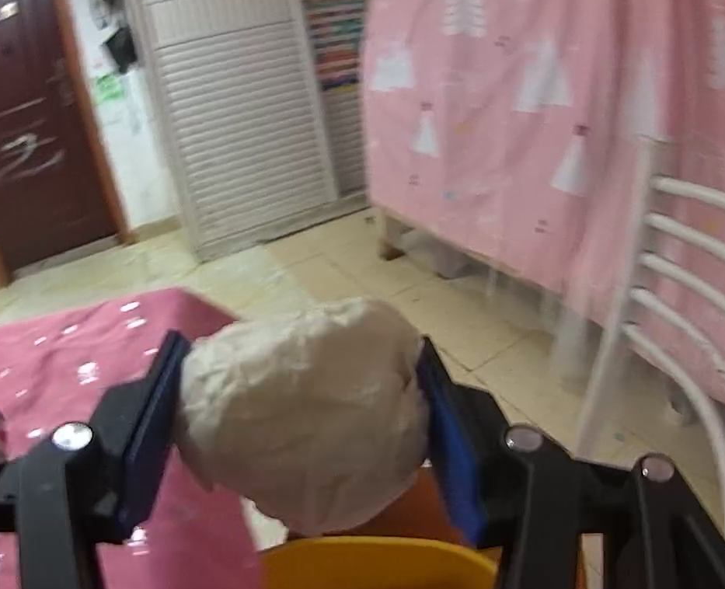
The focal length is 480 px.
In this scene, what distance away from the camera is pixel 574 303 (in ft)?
3.71

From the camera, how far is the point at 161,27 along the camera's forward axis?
1.68 metres

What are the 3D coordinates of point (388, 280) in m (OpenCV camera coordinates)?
(0.101, -0.056, 1.881)

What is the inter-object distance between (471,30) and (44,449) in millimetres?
1469

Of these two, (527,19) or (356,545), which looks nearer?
(356,545)

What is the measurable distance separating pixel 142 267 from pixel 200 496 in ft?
7.49

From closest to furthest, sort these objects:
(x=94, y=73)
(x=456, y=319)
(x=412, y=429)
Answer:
1. (x=412, y=429)
2. (x=456, y=319)
3. (x=94, y=73)

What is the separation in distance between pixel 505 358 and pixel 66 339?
125.2cm

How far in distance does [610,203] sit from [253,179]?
1660mm

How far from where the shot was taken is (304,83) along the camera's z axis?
210.6 centimetres

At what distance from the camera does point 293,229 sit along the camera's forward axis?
2.40 m

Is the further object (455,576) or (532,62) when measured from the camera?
(532,62)

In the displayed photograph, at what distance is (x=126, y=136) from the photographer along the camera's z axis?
2.33 m

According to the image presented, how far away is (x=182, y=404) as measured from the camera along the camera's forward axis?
0.09 metres

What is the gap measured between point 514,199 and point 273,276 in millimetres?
1141

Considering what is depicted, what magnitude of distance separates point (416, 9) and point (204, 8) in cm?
98.9

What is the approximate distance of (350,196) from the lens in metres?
2.50

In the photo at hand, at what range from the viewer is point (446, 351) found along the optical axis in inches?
58.02

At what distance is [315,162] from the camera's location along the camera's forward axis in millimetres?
2313

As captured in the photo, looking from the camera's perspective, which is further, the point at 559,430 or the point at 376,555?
the point at 559,430

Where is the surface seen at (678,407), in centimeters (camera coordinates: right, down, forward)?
(84.3, 32.2, 104.4)

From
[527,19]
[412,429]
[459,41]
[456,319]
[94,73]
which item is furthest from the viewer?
[94,73]

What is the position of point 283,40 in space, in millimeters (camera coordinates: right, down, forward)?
(-344, -1168, 1965)
